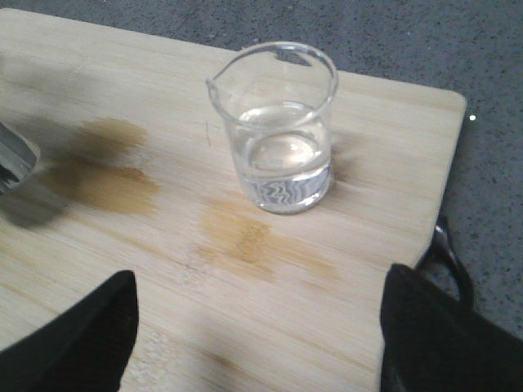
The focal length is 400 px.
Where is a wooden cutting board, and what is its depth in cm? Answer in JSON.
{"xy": [260, 301], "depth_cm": 16.2}
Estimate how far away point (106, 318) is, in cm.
9.1
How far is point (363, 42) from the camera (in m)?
0.291
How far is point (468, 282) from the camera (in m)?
0.167
